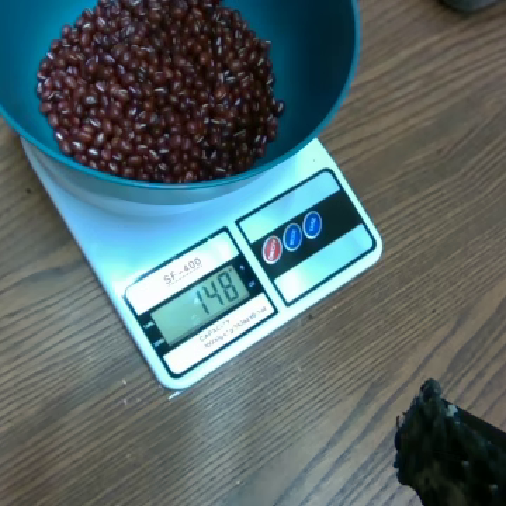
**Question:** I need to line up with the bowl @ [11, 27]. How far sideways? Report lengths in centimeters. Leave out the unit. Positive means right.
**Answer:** -8.7

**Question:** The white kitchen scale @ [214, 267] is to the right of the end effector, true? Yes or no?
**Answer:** yes

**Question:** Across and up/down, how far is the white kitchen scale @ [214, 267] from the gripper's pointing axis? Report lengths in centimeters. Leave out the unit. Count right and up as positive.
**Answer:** [1.0, -4.4]

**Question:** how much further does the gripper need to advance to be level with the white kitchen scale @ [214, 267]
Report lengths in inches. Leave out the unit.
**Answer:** 5.9

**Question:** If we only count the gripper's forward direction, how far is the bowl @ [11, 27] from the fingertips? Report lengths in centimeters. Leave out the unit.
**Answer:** 17.0

